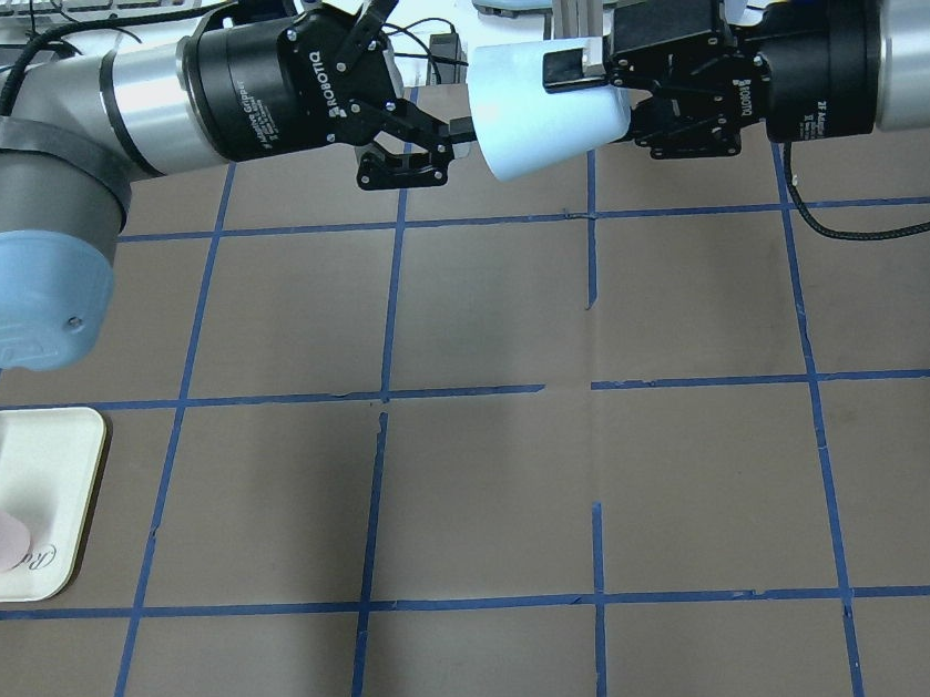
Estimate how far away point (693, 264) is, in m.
0.947
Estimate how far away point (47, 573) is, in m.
0.828
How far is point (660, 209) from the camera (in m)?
0.985
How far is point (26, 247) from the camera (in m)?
0.389
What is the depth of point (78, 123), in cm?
43.7
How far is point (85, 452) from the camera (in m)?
0.879
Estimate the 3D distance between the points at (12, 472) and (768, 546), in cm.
84.5
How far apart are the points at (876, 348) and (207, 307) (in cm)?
80.5
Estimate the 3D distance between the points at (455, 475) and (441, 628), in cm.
16.4
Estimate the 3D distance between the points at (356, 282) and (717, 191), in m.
0.471
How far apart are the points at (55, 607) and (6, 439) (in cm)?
23.0
